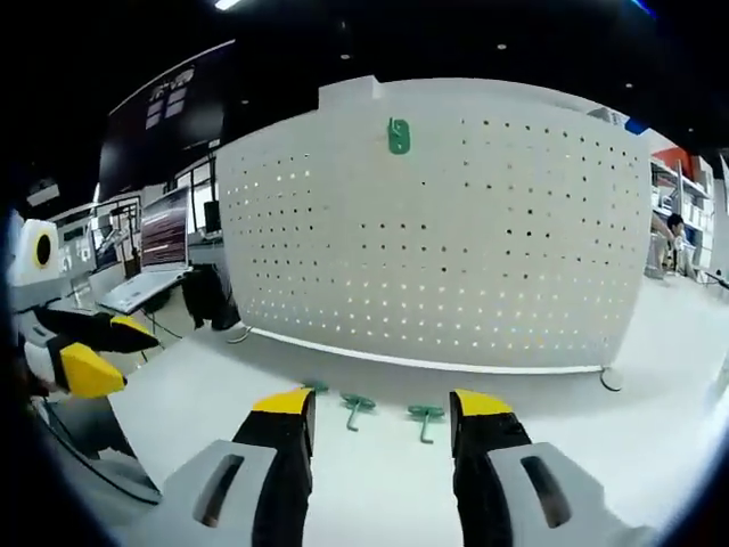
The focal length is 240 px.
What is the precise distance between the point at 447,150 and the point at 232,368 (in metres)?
0.45

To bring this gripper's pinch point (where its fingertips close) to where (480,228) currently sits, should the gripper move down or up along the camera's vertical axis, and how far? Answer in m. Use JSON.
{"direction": "up", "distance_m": 0.115}

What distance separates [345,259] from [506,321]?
0.23m

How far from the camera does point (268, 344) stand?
15.91 inches

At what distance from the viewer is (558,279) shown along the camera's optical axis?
0.24 meters

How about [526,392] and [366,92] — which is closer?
[526,392]

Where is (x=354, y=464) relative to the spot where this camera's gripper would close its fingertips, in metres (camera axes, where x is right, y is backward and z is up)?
(-0.035, -0.064, -0.132)

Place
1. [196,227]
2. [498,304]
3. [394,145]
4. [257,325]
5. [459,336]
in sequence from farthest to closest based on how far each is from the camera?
[196,227] > [257,325] > [459,336] > [498,304] > [394,145]

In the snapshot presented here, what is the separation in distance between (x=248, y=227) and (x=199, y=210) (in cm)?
571.3

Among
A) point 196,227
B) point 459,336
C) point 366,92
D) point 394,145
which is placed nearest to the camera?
point 394,145

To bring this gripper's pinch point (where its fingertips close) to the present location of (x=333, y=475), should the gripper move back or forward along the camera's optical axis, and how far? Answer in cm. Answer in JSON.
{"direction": "forward", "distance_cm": 4.9}

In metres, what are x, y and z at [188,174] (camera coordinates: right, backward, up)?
(-4.443, -3.945, 2.475)

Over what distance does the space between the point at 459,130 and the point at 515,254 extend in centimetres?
15.8

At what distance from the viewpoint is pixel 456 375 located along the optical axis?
314mm

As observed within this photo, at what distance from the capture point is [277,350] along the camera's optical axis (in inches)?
15.23

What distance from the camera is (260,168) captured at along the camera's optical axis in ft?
1.03

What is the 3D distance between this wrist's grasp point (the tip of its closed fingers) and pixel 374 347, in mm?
235

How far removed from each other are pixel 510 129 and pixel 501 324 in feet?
0.80

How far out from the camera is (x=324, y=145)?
0.904 feet

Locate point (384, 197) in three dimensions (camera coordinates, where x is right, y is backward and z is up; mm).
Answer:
(8, -278, 99)

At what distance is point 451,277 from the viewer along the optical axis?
0.938 ft

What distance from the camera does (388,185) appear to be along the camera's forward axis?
27.1cm

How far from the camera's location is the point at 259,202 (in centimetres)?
33.6

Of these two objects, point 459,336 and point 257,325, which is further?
point 257,325

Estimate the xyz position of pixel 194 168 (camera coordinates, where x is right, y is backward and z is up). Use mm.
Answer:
(-4358, -4015, 2666)

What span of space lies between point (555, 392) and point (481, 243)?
0.24m
